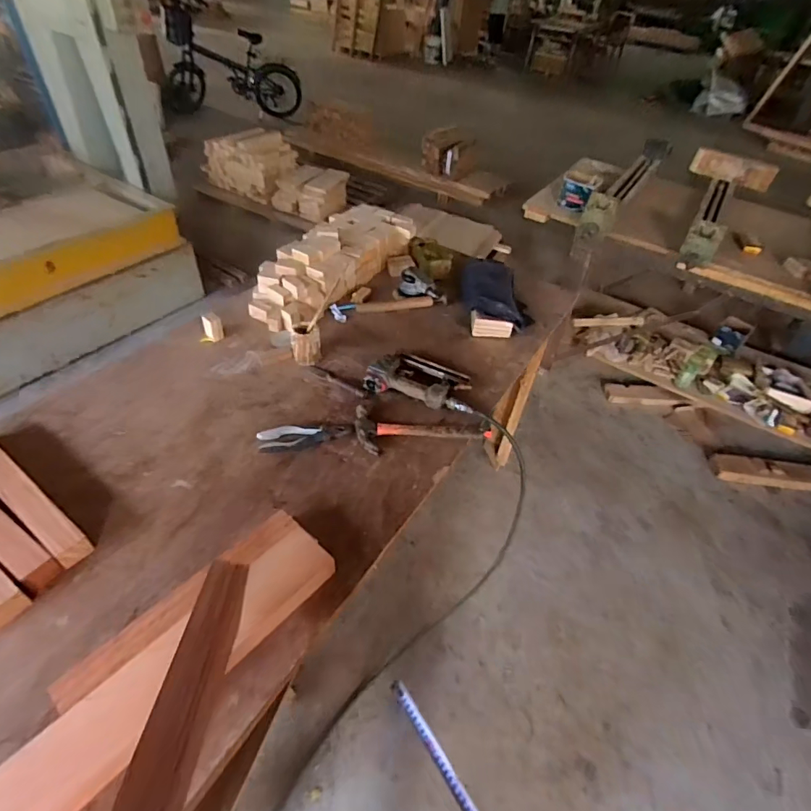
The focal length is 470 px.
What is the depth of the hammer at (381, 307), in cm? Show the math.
Edges: (329, 312), (435, 303)
True size parallel to the image plane ≈ 30.1 cm
Size in the image = sqrt((435 - 329)^2 + (312 - 303)^2) = 106 px
Depth = focal length * true size / size in the image = 470 * 30.1 / 106 = 133.5 cm
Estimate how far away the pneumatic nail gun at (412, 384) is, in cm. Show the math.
Edges: (362, 381), (473, 410)
True size parallel to the image plane ≈ 27.3 cm
Size in the image = sqrt((473 - 362)^2 + (410 - 381)^2) = 115 px
Depth = focal length * true size / size in the image = 470 * 27.3 / 115 = 111.6 cm
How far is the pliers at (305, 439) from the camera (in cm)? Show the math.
Edges: (255, 439), (354, 432)
True size parallel to the image plane ≈ 21.5 cm
Size in the image = sqrt((354 - 255)^2 + (439 - 432)^2) = 99 px
Depth = focal length * true size / size in the image = 470 * 21.5 / 99 = 102.1 cm
